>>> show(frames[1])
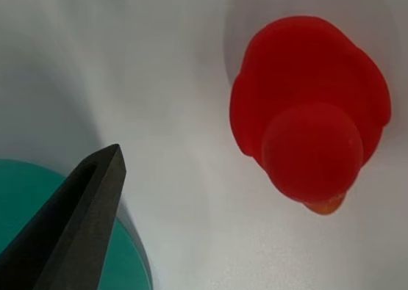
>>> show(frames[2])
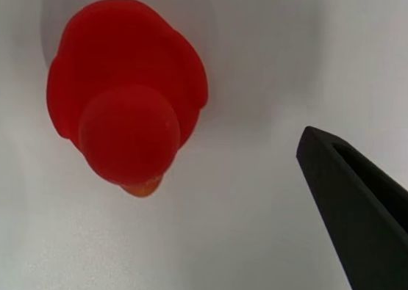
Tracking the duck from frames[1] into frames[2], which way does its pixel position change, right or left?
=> left
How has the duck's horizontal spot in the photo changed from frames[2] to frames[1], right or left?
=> right
